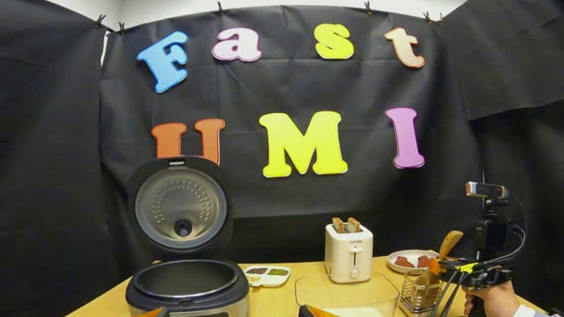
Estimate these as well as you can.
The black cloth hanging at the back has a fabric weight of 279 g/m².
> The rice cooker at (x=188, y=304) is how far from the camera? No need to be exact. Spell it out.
Thirty-two centimetres
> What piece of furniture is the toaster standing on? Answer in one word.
Table
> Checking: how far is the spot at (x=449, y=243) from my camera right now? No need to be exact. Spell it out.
Forty-two centimetres
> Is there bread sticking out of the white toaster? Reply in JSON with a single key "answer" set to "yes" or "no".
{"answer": "yes"}
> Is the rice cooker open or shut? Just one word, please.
Open
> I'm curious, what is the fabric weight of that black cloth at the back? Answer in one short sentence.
The black cloth has a fabric weight of 279 g/m².
